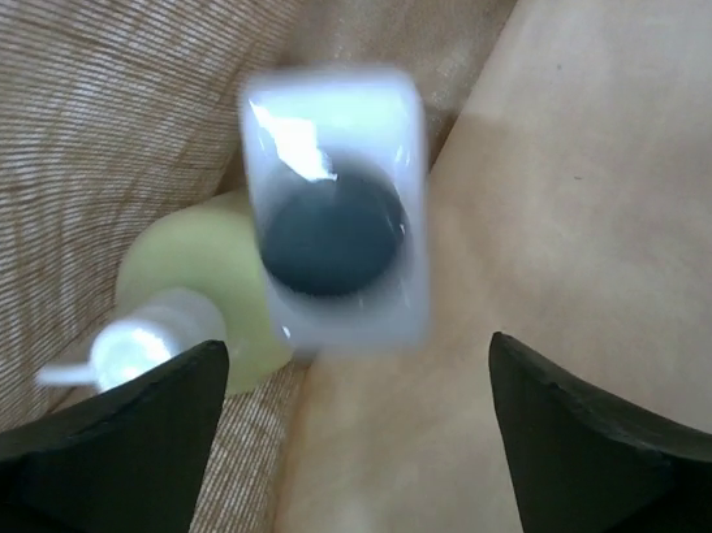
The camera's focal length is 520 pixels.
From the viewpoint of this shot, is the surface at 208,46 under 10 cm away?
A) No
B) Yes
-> A)
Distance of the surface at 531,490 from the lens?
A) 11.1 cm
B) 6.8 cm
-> A)
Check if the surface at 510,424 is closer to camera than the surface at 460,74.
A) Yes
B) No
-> A)
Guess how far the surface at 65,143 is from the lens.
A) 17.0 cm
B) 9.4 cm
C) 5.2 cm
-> A)
